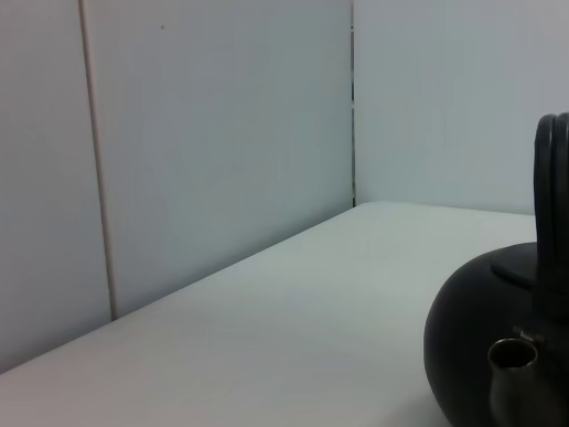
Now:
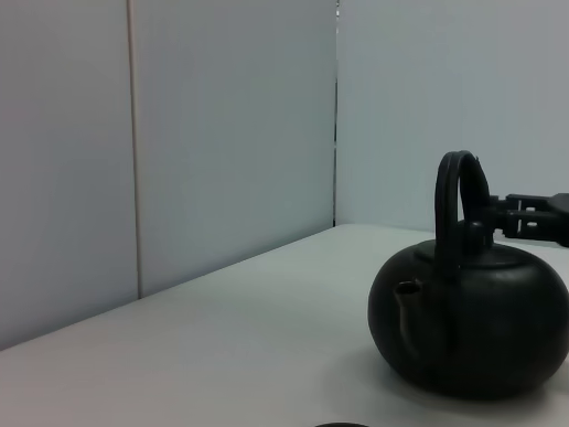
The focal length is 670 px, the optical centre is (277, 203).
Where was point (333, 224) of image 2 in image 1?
[353, 203]
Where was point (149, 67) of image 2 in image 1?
[108, 16]
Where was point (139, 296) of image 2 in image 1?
[112, 316]
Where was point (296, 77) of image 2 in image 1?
[303, 27]
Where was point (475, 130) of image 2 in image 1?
[527, 83]
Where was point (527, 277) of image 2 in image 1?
out of view
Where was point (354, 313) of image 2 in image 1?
[394, 335]
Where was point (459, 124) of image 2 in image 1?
[506, 76]
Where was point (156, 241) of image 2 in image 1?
[131, 244]
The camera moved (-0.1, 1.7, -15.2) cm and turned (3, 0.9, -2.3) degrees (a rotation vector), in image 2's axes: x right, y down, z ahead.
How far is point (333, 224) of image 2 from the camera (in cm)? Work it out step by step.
In image 1: (353, 203)
Lens distortion: small
With the camera's turn undone = (353, 203) rotated by (-3, -0.9, 2.3) degrees = (342, 241)
Parallax in y = 241 - 224 = 17 px
Pixels from centre = 241 - 203 = 38 px
Depth = (focal length × move down - pixels from centre × move ahead) / parallax = (670 × 1.7 - 38 × (-15.2)) / 17 = (1139 - (-577.6)) / 17 = 1716.6 / 17 = 101.0 cm
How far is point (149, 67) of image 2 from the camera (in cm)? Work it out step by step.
In image 1: (108, 16)
Lens distortion: small
With the camera's turn undone = (108, 16) rotated by (-3, -0.9, 2.3) degrees = (106, 46)
Parallax in x = 106 - 149 = -43 px
Pixels from centre = 106 - 277 = -171 px
Depth = (focal length × move right - pixels from centre × move ahead) / parallax = (670 × (-0.1) - (-171) × (-15.2)) / (-43) = (-67 - 2599.2) / (-43) = -2666.2 / (-43) = 62.0 cm
